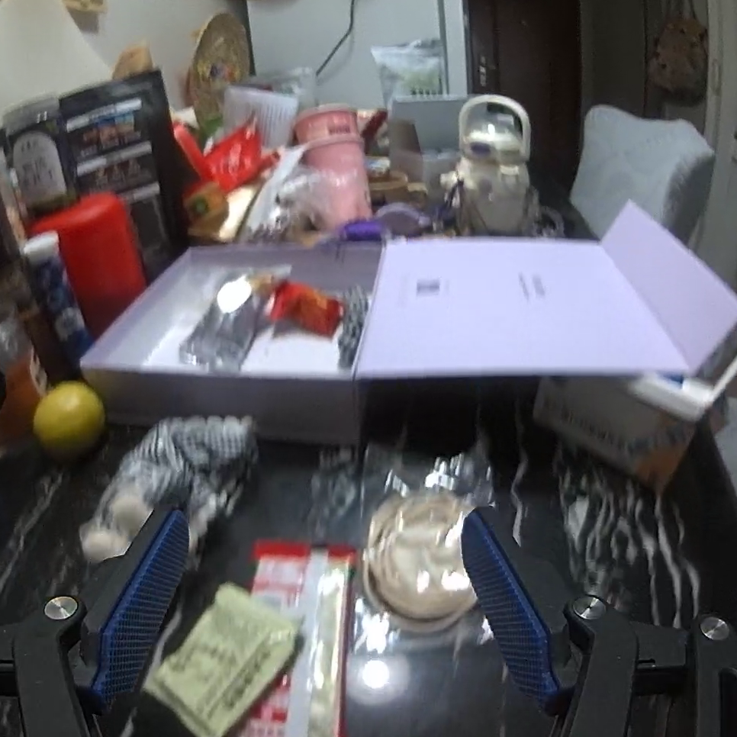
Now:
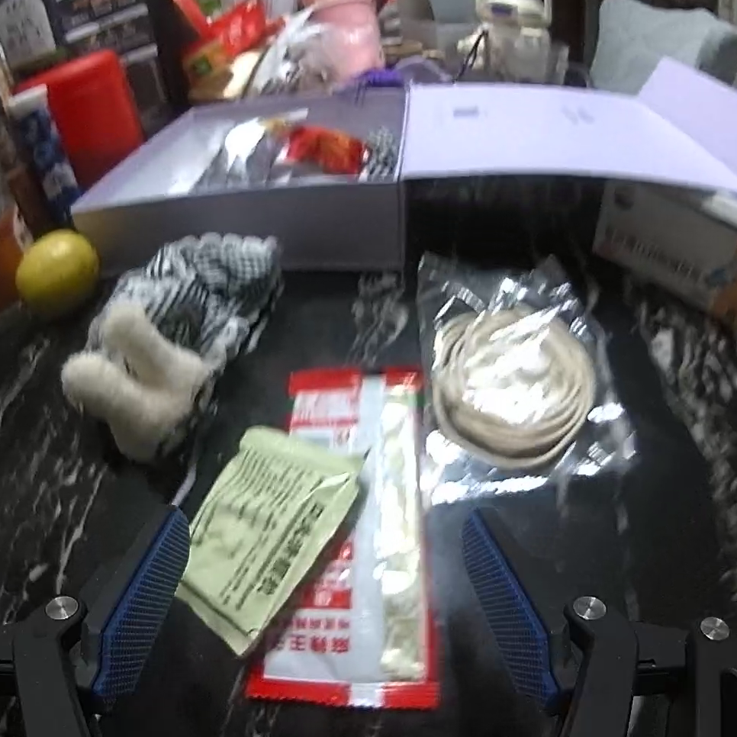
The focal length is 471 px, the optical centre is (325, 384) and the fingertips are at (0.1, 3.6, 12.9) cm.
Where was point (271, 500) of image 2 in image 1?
[234, 645]
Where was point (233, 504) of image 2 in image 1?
[207, 644]
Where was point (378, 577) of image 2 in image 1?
[307, 703]
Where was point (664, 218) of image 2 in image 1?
[594, 396]
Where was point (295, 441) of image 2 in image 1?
[255, 601]
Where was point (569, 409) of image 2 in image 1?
[466, 588]
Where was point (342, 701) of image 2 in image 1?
out of view
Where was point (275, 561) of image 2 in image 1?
[235, 687]
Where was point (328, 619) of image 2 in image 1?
[269, 728]
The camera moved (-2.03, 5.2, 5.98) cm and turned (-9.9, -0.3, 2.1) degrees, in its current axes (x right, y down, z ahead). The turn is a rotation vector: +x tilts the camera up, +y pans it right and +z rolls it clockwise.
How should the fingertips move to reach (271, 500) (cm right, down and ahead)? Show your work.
Same point in image 1: (234, 645)
Lens distortion: too large to triangulate
Estimated depth ≈ 16.2 cm
Right of the camera = (x - centre x) · depth / focal length = (271 - 325) · 16.2 / 471 = -1.9 cm
Down from the camera = (y - centre y) · depth / focal length = (500 - 384) · 16.2 / 471 = 4.0 cm
From the fingertips = (right, down, depth) - fingertips = (-1.9, 4.0, 16.2) - (0.1, 3.6, 12.9) = (-2.0, 0.4, 3.3) cm
If I closed now, would that point be between the fingertips? no
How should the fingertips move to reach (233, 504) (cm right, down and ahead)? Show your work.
Same point in image 1: (207, 644)
Lens distortion: too large to triangulate
Estimated depth ≈ 16.4 cm
Right of the camera ≈ -3.3 cm
Down from the camera ≈ 4.4 cm
From the fingertips = (right, down, depth) - fingertips = (-3.3, 4.4, 16.4) - (0.1, 3.6, 12.9) = (-3.4, 0.8, 3.5) cm
If I closed now, would that point be between the fingertips? no
